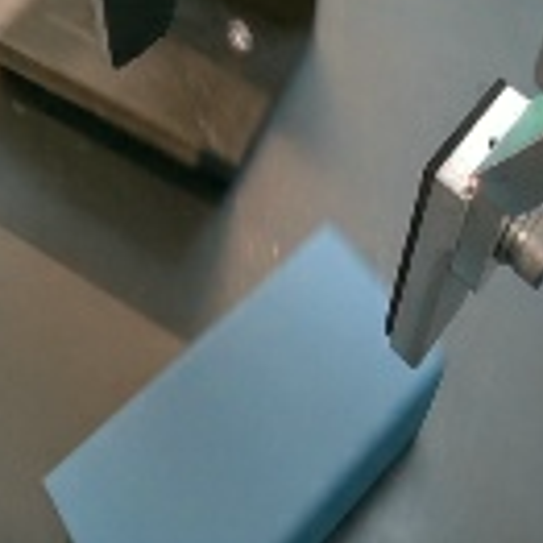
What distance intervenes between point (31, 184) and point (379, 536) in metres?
0.16

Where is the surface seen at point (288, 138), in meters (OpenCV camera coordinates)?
(0.006, -0.040, 0.261)

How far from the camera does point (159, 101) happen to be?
0.26 meters

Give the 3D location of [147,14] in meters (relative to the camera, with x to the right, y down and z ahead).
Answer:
(-0.032, -0.049, 0.164)

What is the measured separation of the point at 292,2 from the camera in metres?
0.28

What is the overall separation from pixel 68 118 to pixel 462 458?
0.18m

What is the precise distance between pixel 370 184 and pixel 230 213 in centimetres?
5.6

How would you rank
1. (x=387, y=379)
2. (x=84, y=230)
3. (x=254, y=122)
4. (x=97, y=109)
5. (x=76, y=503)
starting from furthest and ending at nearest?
1. (x=254, y=122)
2. (x=84, y=230)
3. (x=97, y=109)
4. (x=387, y=379)
5. (x=76, y=503)

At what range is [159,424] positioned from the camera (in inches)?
6.60

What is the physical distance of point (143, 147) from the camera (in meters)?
0.26

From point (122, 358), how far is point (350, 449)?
0.08 m

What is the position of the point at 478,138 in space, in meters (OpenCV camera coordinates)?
(0.035, -0.017, 0.113)

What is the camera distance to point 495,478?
200 mm

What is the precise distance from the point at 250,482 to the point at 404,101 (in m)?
0.16

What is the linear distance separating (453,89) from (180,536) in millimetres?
192

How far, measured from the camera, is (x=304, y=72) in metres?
0.28

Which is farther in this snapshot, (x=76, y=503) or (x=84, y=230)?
(x=84, y=230)

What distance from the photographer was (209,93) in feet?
0.86

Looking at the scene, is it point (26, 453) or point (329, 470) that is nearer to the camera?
point (329, 470)

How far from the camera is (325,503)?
0.16 m

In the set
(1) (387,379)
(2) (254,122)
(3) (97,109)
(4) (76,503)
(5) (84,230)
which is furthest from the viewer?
(2) (254,122)

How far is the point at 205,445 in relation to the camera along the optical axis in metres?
0.17

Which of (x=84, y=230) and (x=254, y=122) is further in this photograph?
(x=254, y=122)
